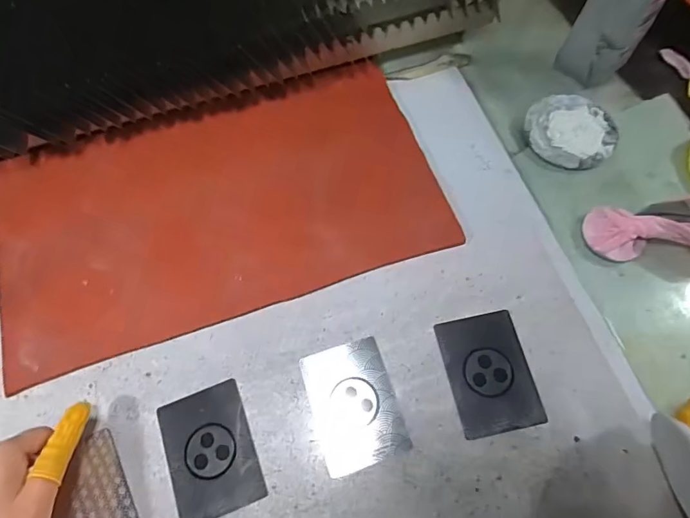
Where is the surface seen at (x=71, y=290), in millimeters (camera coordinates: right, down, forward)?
(-230, 26, 371)

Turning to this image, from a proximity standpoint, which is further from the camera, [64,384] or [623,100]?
[623,100]

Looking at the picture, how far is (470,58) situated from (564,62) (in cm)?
9.2

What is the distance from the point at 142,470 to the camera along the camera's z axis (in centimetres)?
32.2

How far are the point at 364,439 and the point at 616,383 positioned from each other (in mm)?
194

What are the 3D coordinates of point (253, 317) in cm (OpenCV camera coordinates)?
(-7.5, 4.8, 36.1)

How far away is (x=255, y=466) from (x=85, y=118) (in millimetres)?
335

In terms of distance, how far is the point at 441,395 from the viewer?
1.092ft

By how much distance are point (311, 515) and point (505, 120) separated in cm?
38.7

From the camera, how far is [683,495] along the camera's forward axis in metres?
0.291

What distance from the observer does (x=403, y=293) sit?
1.204ft

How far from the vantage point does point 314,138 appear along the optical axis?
1.379 ft

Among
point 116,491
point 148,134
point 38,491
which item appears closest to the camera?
point 38,491

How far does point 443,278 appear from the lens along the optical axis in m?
0.371

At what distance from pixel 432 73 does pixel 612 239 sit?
23.8cm

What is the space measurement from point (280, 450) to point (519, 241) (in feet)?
0.838

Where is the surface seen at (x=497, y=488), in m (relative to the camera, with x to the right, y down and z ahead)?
(0.106, 0.160, 0.309)

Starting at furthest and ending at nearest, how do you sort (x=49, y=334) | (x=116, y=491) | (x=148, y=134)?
1. (x=148, y=134)
2. (x=49, y=334)
3. (x=116, y=491)

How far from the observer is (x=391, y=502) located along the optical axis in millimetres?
307

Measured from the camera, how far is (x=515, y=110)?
0.442 m

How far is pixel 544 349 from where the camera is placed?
1.132 ft

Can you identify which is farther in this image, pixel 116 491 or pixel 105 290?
pixel 105 290

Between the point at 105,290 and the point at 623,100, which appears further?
the point at 623,100
